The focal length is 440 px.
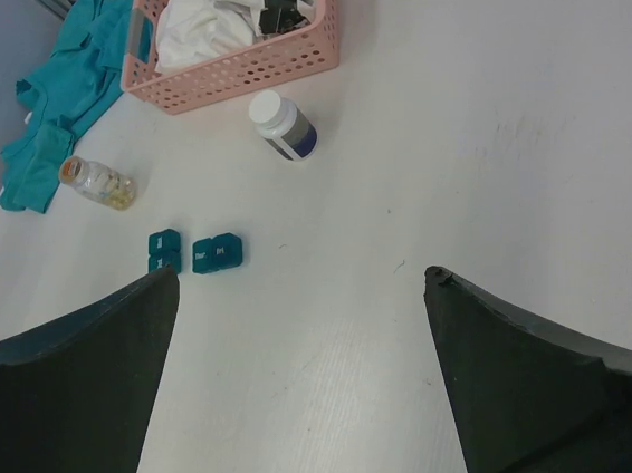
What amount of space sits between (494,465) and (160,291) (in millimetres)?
100

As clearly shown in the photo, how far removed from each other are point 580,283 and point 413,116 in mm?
231

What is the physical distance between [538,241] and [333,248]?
197 mm

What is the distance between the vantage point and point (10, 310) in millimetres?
658

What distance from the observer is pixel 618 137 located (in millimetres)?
388

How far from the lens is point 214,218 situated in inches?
21.49

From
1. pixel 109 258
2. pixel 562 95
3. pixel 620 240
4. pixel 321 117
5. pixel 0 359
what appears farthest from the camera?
pixel 109 258

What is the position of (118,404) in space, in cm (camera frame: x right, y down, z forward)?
(-4.7, 4.0, 10.3)

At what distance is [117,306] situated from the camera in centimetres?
10.5

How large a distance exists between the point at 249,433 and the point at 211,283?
0.172m

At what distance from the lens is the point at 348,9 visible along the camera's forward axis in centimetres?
55.1

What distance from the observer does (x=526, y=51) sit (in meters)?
0.443

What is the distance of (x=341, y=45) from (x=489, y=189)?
0.266 m

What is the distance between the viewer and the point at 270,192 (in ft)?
1.715

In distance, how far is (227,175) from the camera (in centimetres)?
55.6

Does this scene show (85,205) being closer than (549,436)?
No

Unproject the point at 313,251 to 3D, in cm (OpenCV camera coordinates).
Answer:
(-0.3, 1.6, 47.8)

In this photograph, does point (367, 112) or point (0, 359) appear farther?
point (367, 112)

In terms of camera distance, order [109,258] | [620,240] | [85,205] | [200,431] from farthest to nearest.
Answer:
[85,205] → [109,258] → [200,431] → [620,240]

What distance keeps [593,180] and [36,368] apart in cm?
43.5

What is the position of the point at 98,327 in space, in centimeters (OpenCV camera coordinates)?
(-4.7, 2.0, 9.3)

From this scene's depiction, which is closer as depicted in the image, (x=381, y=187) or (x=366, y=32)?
(x=381, y=187)

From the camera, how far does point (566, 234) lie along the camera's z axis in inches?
15.09
